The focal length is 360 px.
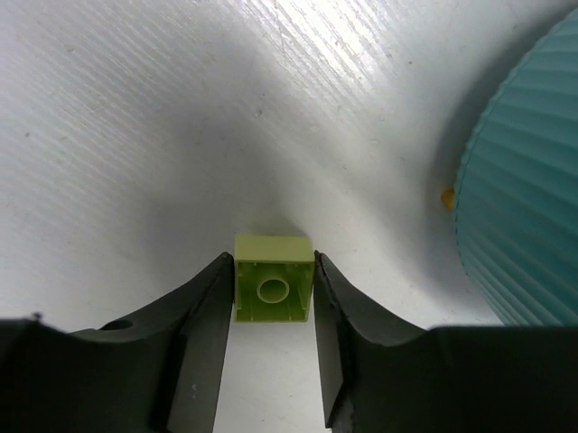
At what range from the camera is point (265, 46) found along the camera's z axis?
4.73 inches

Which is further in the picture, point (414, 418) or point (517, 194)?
point (517, 194)

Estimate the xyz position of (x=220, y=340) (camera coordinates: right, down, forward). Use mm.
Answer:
(-22, 39, 116)

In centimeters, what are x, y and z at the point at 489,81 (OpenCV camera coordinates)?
(7.7, -5.4, 13.6)

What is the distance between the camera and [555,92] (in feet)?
0.314

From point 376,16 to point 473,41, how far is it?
39mm

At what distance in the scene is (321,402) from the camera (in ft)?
0.695

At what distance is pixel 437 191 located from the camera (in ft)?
0.508

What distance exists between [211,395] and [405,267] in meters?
0.109

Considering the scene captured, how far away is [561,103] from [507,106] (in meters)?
0.020

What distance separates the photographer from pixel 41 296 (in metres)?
0.154

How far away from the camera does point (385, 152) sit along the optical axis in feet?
0.469

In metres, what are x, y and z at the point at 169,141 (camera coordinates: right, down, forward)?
(-0.044, -0.030, 0.130)

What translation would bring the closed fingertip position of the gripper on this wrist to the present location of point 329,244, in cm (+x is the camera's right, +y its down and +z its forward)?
(2.4, -0.7, 1.1)

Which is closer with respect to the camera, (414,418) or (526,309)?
(414,418)

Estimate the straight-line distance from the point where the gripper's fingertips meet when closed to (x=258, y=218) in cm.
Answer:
1.9

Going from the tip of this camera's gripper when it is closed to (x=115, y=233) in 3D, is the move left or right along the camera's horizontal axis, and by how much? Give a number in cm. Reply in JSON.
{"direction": "left", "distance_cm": 6.5}

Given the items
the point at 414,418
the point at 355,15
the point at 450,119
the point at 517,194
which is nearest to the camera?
the point at 414,418

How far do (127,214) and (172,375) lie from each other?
0.091 meters

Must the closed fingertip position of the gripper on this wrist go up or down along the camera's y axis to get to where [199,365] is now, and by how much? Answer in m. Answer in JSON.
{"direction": "down", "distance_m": 0.019}

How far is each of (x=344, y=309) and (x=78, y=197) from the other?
0.112 meters

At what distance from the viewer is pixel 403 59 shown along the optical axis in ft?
0.419

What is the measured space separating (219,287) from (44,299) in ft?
0.316

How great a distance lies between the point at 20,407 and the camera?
0.113ft

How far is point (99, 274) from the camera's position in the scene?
0.152 meters

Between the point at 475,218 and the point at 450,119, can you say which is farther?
the point at 450,119

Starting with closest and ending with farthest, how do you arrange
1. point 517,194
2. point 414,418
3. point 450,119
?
point 414,418
point 517,194
point 450,119
